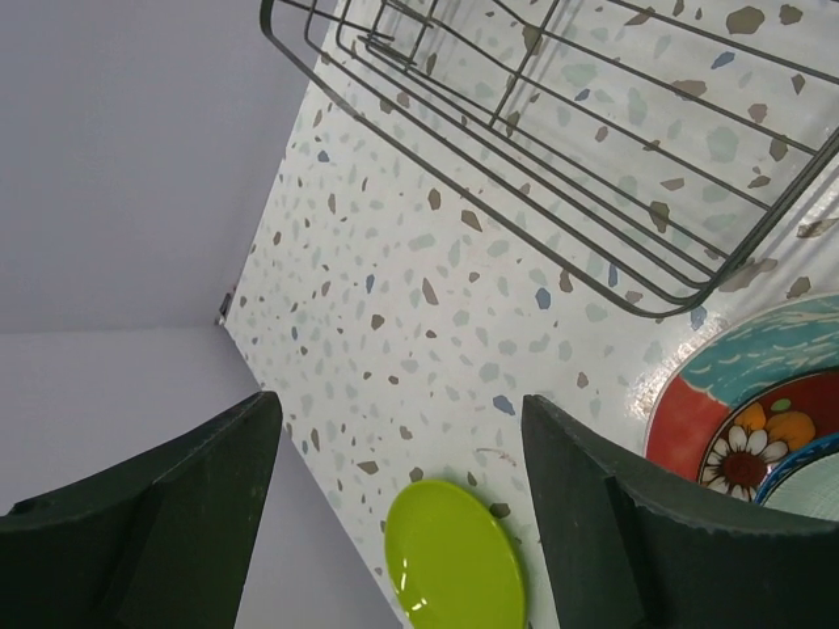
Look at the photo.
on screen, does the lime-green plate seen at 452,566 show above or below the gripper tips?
below
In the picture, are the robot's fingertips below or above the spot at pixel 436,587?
above
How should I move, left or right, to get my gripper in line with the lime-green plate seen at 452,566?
right
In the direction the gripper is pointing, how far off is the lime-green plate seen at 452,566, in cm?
4.9cm
